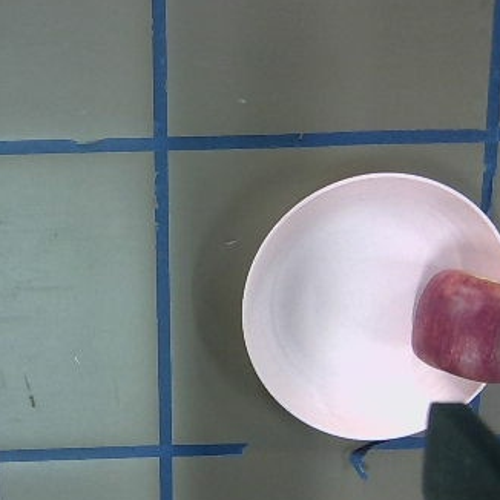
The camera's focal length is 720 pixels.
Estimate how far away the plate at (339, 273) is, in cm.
52.9
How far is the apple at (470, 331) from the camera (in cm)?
48.0
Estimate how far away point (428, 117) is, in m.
0.517
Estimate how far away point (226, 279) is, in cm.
53.7
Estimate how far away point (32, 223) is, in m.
0.526
